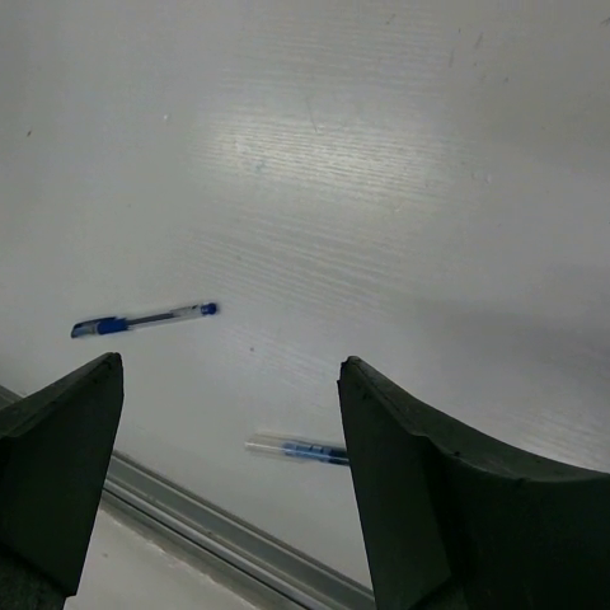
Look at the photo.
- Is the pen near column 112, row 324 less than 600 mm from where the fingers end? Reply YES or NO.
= YES.
